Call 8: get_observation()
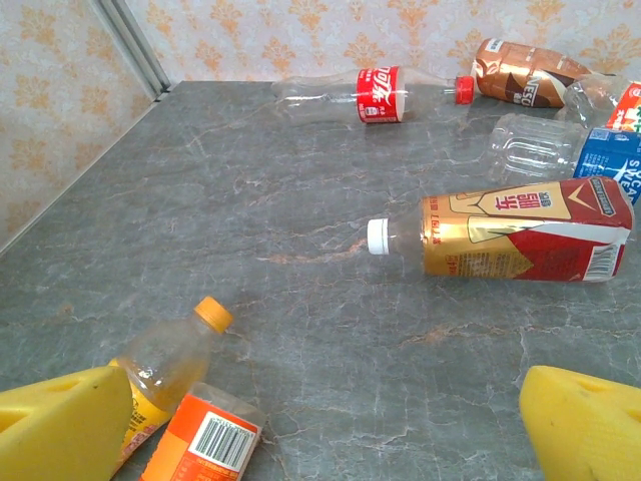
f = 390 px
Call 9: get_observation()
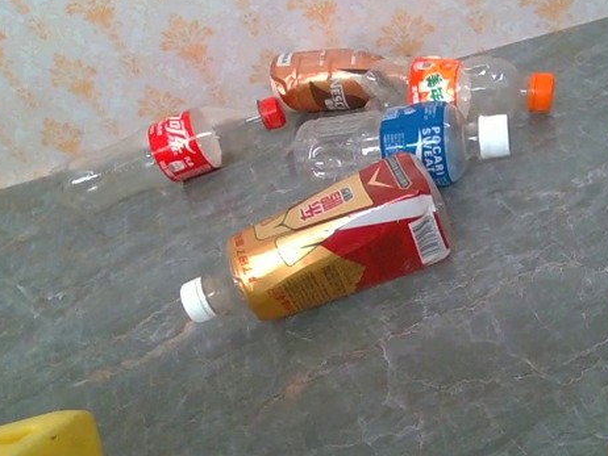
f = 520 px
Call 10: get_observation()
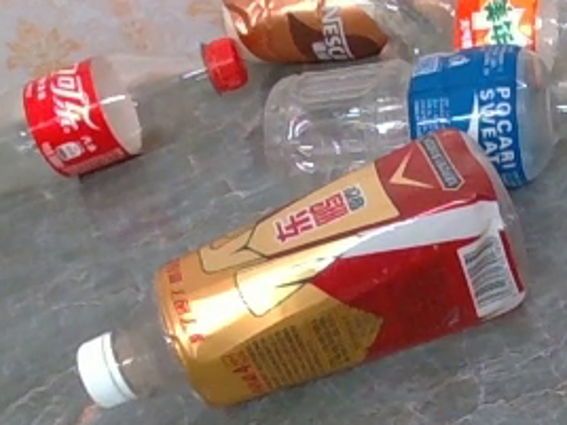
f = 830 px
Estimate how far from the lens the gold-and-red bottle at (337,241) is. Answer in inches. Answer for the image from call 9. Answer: 12.6 inches
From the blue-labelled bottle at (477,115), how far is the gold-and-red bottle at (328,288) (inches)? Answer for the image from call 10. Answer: 4.1 inches
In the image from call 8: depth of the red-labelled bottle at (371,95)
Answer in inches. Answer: 17.4 inches
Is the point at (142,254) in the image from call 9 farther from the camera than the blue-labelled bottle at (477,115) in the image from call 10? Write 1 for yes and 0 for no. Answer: 1
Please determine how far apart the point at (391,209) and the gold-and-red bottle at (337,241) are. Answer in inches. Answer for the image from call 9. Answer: 1.5 inches
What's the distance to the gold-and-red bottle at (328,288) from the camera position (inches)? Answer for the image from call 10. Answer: 12.1 inches
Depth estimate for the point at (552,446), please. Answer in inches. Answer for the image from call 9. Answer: 9.5 inches
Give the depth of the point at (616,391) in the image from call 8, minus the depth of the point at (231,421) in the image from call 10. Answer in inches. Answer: -10.7 inches
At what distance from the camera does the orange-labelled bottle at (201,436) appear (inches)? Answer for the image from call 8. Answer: 9.3 inches
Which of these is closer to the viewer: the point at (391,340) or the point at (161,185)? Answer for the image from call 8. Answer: the point at (391,340)
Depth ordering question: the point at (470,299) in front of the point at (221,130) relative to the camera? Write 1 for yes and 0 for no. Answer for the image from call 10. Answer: 1
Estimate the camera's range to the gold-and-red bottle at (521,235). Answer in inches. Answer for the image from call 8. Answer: 10.7 inches
